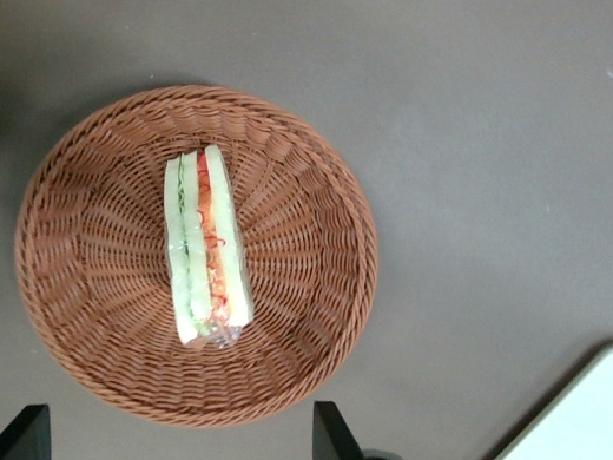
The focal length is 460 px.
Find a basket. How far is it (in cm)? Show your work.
Pixel: (90, 240)
Edges: (17, 256), (376, 256)
Apparent span = 376 - 17 = 359 px
Physical span ≈ 28.7 cm
Depth = focal length · physical span / apparent span = 460 · 28.7 / 359 = 36.8 cm
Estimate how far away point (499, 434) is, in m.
0.474
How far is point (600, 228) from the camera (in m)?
0.417
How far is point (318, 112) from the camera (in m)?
0.387
